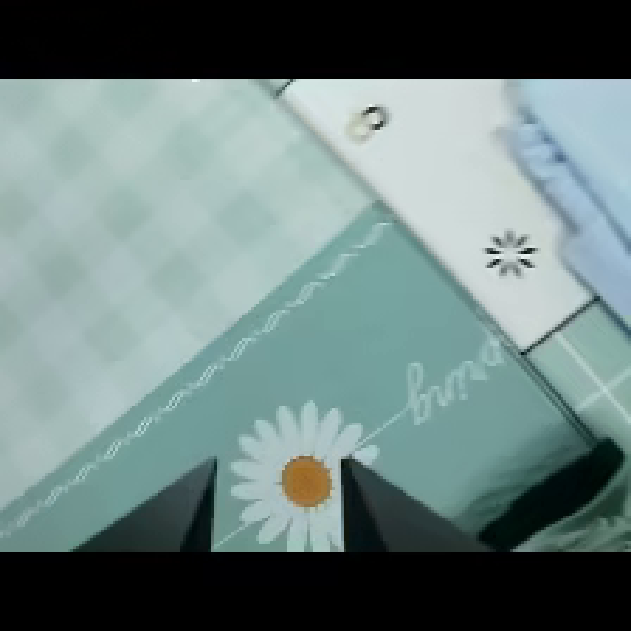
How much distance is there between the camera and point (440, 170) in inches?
18.68

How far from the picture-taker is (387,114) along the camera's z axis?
49.1cm

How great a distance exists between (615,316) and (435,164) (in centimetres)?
16.5

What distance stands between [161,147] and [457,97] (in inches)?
9.53

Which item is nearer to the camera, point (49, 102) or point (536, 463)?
point (536, 463)

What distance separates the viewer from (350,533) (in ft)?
0.60

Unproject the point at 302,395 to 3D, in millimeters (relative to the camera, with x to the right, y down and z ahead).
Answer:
(22, 34, 495)

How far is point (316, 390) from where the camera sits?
1.617ft

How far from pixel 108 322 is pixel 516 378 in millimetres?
327

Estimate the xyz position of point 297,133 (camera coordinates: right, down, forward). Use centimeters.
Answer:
(1.9, -17.5, 51.9)

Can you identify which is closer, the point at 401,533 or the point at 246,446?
the point at 401,533

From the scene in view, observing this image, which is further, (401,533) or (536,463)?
(536,463)

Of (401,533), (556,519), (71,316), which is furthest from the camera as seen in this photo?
(71,316)

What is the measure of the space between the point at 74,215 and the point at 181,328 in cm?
14.5

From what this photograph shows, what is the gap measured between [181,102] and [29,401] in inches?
11.29

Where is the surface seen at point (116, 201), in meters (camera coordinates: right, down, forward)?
(-0.135, -0.129, 0.555)

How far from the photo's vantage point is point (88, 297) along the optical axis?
554 millimetres

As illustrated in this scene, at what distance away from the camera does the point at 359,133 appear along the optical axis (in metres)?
0.50

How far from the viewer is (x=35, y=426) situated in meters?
0.55

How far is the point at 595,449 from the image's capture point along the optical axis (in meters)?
0.44

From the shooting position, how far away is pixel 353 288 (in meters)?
0.49

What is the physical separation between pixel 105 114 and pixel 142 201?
8.8cm

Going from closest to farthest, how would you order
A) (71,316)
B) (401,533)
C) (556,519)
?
(401,533)
(556,519)
(71,316)
